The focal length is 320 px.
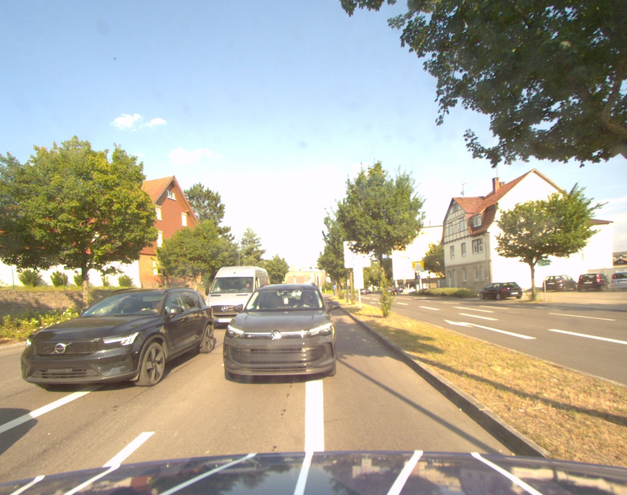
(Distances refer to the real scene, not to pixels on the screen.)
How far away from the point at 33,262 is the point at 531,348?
1823 centimetres

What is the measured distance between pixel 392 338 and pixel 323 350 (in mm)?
4777

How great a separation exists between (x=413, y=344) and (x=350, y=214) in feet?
19.3

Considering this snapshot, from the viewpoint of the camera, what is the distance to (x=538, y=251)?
72.1 ft

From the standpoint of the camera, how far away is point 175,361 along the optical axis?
584cm

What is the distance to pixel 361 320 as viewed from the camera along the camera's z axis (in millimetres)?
13865

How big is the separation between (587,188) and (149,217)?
25749 mm

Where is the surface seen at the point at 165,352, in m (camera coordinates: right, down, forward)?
(-2.63, 1.87, 5.52)

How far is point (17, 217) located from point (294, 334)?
14932mm

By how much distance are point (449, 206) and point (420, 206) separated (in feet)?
103

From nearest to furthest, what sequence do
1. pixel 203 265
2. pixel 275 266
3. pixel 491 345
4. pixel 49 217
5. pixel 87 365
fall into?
pixel 87 365
pixel 491 345
pixel 49 217
pixel 203 265
pixel 275 266

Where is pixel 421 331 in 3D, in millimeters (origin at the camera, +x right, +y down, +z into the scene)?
(3391, 2660, 9877)

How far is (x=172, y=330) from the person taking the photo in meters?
5.97

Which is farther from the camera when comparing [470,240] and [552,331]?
[470,240]

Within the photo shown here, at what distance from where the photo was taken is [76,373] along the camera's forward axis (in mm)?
4238

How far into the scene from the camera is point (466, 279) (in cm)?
3867

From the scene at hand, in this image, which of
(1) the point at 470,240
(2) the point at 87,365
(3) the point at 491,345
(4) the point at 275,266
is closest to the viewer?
(2) the point at 87,365

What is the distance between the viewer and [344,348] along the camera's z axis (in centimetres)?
835

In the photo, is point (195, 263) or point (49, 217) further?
point (195, 263)

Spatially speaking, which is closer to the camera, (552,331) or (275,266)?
(552,331)

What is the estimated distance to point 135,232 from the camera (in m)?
15.7

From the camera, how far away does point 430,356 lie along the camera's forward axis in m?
6.48

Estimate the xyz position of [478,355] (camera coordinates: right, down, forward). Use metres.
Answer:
(3.43, 2.25, 6.50)
